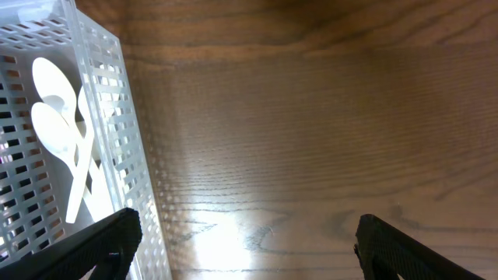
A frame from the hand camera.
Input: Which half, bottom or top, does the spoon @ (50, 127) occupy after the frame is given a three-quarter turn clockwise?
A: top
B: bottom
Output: B
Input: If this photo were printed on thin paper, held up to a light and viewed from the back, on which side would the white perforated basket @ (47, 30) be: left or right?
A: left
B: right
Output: B
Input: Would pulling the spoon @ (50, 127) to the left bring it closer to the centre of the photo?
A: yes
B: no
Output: B
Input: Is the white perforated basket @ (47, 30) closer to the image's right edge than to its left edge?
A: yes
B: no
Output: B
